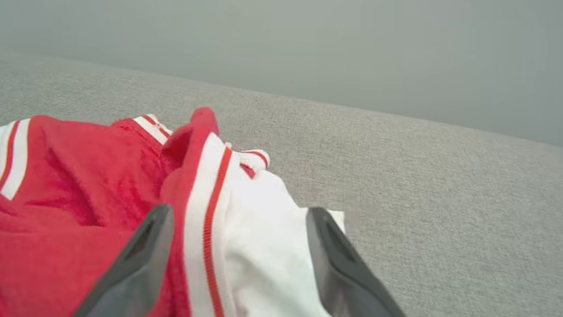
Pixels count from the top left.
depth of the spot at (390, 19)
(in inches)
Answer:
Close to 19.2 inches.
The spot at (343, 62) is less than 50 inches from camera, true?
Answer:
yes
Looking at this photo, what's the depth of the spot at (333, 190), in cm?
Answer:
Somewhere near 23.4 centimetres.
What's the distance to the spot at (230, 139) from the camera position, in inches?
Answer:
Its depth is about 10.3 inches.
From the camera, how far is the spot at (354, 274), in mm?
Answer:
That's 79 millimetres.
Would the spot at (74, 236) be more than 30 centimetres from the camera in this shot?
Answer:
no
